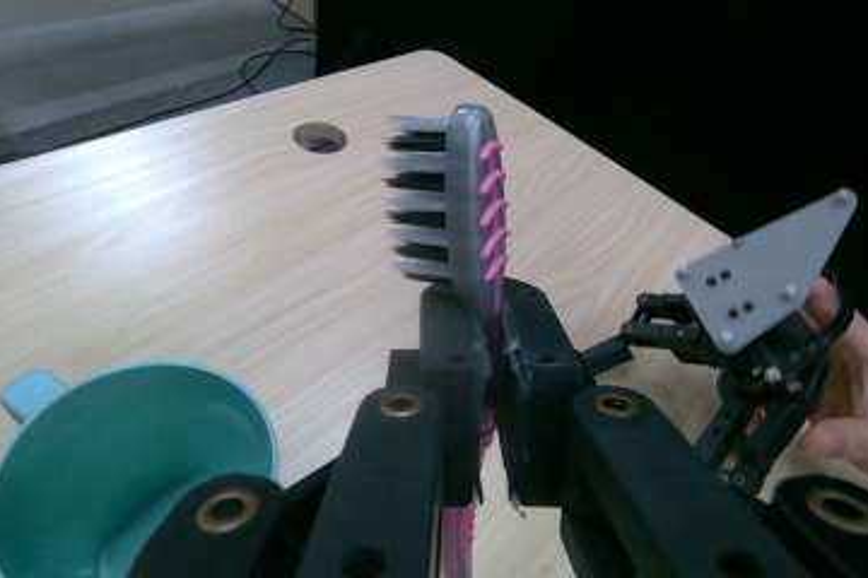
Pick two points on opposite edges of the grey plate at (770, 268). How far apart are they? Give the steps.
Real span ≈ 4.1 cm
Edges: (761, 227), (800, 304)
Span in pixels = √((800 − 761)² + (304 − 227)²) = 86 px
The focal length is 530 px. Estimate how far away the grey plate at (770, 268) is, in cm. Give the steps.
Distance from the camera = focal length × real span / span in pixels = 530 × 4.1 / 86 = 25.3 cm
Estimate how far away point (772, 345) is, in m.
0.260
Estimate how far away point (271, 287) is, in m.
0.359
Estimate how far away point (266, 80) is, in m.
1.734
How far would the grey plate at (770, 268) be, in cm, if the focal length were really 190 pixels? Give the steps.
Distance from the camera = focal length × real span / span in pixels = 190 × 4.1 / 86 = 9.1 cm
